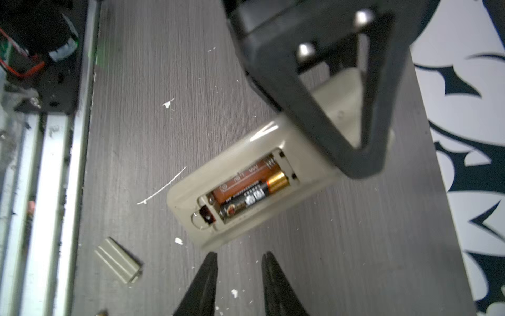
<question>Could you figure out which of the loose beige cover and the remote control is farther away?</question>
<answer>The loose beige cover.</answer>
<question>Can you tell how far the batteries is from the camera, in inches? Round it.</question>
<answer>Around 4 inches.</answer>
